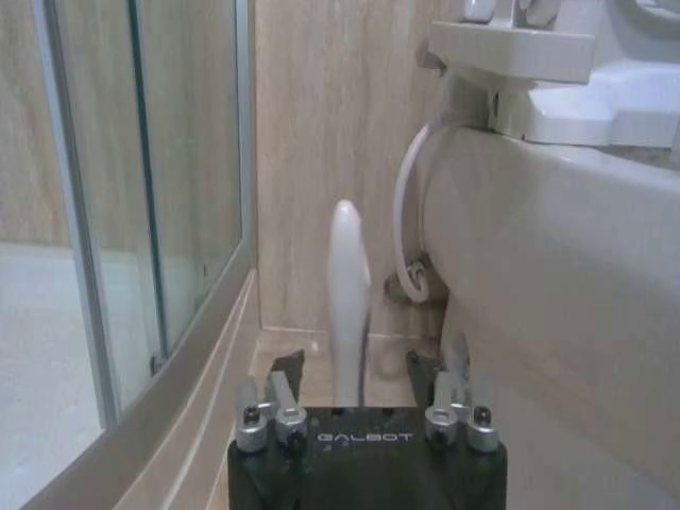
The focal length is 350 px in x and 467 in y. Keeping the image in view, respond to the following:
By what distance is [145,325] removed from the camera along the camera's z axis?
0.395 metres

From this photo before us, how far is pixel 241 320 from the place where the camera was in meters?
0.677

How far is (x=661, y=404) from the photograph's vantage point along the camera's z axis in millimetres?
268

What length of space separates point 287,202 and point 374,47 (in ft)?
0.985

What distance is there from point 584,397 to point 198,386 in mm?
475

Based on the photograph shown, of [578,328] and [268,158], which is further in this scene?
[268,158]

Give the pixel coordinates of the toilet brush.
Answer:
[349,287]

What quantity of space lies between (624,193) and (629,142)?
0.605ft

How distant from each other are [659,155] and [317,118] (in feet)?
1.790

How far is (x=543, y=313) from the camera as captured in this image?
36.3cm

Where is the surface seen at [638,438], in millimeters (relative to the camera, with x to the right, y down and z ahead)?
(253, 116, 294)

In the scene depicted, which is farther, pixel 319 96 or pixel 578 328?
pixel 319 96

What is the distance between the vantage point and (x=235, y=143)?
706 mm

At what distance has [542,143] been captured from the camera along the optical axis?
1.281 feet

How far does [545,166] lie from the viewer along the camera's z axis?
352 mm

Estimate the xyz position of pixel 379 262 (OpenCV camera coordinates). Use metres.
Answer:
(0.088, 0.009, 0.851)

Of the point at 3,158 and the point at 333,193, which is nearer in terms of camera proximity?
the point at 3,158

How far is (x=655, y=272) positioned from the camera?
256 mm
